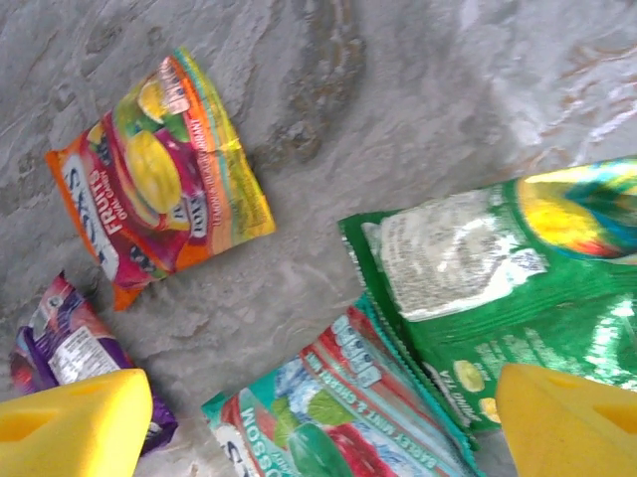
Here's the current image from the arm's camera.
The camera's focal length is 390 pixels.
Estimate how far from the lens the bright green packet at column 478, row 288 is. Report lengths in meters.
About 0.167 m.
How far from the camera would you say the spot at pixel column 345, row 139 is, in meters?
About 0.229 m.
the spot at pixel column 205, row 368 or the spot at pixel column 494, row 422 nearer to camera
The spot at pixel column 494, row 422.
